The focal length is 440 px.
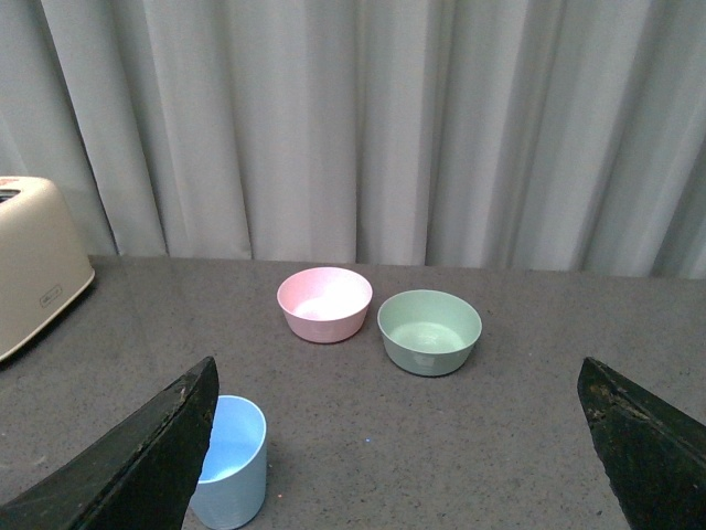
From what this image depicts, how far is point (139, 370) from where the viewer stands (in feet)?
1.649

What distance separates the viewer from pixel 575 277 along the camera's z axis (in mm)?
680

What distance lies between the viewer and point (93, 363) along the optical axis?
51.2cm

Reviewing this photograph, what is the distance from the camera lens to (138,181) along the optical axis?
0.654m

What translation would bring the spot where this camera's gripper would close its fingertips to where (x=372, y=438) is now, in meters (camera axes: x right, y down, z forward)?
(0.010, 0.139, 0.321)

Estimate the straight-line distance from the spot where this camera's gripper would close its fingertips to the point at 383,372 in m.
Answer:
0.409

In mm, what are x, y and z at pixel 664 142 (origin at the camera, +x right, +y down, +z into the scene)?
(432, -177, 605)

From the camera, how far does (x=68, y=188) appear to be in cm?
66.4

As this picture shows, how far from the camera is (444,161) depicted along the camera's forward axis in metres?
0.664

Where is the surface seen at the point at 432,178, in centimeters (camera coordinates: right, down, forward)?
(12.0, -14.0, 66.7)

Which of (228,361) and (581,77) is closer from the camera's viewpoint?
(228,361)

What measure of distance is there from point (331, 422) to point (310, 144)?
0.373 metres

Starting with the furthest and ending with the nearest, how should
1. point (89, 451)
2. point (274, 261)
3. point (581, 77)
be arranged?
point (274, 261) > point (581, 77) > point (89, 451)

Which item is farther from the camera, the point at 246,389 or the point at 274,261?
the point at 274,261

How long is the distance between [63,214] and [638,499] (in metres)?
0.674

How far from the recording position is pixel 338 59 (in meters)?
0.564

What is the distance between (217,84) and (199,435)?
588 mm

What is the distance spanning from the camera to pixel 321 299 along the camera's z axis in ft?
2.004

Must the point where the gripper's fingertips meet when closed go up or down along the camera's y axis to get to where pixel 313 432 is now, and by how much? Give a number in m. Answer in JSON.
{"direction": "down", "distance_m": 0.136}

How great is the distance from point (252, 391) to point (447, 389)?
0.211 metres

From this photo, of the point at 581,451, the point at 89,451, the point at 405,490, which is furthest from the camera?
the point at 581,451

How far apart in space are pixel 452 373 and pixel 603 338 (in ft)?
0.703

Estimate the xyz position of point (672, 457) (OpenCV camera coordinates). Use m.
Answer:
(0.054, 0.032, 0.074)

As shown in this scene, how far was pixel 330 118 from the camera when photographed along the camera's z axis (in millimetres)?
598

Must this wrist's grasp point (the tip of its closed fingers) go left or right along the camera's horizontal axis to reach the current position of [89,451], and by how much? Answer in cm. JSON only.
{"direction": "left", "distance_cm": 5.0}

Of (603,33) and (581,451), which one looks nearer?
(581,451)

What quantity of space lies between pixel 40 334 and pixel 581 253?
0.798 meters
